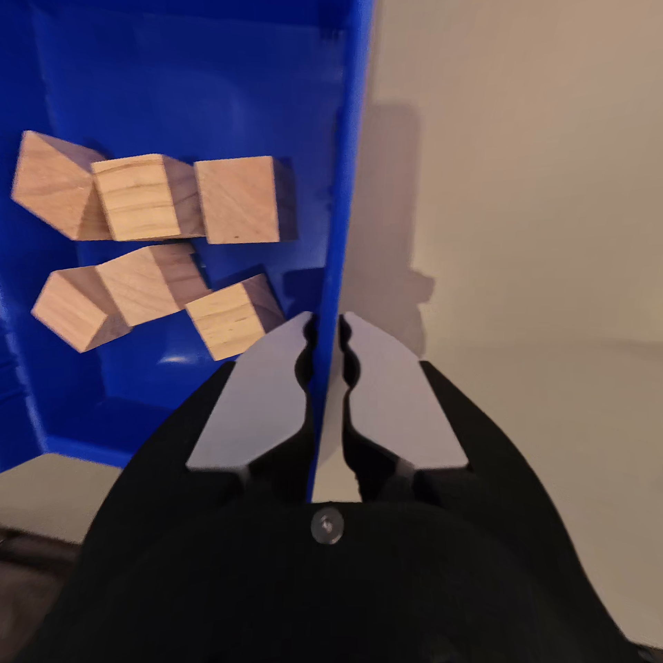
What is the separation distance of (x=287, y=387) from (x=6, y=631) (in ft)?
1.666

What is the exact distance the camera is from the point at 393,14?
140 millimetres

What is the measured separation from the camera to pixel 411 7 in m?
0.138

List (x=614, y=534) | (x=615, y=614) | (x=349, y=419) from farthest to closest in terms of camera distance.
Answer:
(x=615, y=614), (x=614, y=534), (x=349, y=419)

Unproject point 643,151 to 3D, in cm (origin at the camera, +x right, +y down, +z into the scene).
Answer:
(16.2, -9.3, 14.4)

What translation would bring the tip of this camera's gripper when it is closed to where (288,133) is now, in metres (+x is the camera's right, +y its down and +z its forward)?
(-0.024, -0.107, 0.014)

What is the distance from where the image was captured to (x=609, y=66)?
0.136m

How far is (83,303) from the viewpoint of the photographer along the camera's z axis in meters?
0.170

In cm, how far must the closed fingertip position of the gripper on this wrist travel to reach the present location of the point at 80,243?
19.3

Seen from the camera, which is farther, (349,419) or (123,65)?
(123,65)

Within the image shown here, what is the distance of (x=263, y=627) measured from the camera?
0.129ft

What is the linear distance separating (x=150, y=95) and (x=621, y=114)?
25.5 cm

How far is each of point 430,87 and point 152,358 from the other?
0.856ft

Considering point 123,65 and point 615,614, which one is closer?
point 123,65

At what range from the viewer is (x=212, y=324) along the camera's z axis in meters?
0.163

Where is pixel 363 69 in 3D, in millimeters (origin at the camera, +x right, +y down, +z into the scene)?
(10, -79, 83)

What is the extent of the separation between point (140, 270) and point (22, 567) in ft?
1.551

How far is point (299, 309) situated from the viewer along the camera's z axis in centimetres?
19.2

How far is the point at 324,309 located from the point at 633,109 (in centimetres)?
18.7

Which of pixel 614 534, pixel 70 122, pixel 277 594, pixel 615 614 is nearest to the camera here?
pixel 277 594

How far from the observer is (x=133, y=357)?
0.749 ft

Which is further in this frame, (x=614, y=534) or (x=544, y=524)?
(x=614, y=534)

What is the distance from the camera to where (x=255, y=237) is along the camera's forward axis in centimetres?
14.2

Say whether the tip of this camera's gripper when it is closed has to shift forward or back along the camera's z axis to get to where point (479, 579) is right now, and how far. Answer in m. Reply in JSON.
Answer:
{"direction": "back", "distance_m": 0.102}

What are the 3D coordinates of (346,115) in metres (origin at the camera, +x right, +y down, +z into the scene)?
(0.005, -0.073, 0.094)

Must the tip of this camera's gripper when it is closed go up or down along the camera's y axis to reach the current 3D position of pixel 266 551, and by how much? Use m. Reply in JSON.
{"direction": "down", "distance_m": 0.043}
